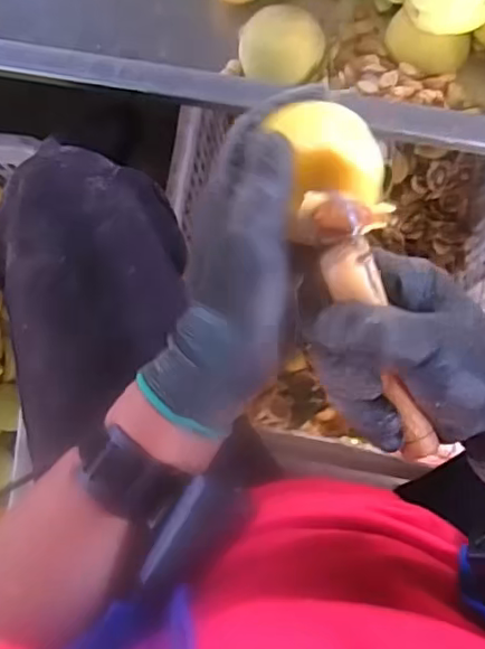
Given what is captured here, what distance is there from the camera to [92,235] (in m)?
0.448

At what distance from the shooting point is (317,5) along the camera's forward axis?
0.541m

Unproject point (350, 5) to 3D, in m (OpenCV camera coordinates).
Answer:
(0.084, -0.249, 0.543)

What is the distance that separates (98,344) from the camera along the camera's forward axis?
1.517ft

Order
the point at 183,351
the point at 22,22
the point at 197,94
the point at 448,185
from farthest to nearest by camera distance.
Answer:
the point at 448,185, the point at 22,22, the point at 197,94, the point at 183,351

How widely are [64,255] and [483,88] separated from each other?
13.53 inches

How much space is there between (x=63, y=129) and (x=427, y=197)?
1.600ft

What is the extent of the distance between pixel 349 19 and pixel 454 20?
0.300ft

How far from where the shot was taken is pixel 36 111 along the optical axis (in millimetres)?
892

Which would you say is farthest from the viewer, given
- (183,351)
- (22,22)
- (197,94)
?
(22,22)

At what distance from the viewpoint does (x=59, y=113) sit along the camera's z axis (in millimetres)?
897

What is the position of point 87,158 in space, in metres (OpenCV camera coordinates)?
(-0.108, -0.113, 0.462)

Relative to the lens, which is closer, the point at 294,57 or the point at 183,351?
the point at 183,351

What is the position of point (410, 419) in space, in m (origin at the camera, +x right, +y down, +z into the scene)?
(0.082, 0.047, 0.315)

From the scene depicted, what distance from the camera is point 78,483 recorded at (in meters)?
0.320

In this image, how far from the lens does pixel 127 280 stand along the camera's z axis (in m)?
0.462

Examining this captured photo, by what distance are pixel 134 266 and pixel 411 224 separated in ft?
1.480

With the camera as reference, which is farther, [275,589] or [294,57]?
[294,57]

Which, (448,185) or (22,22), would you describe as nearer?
(22,22)

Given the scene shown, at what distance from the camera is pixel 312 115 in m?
0.305

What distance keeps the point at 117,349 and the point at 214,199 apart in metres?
0.194

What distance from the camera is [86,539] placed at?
32.1 centimetres

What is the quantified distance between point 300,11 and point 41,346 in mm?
322
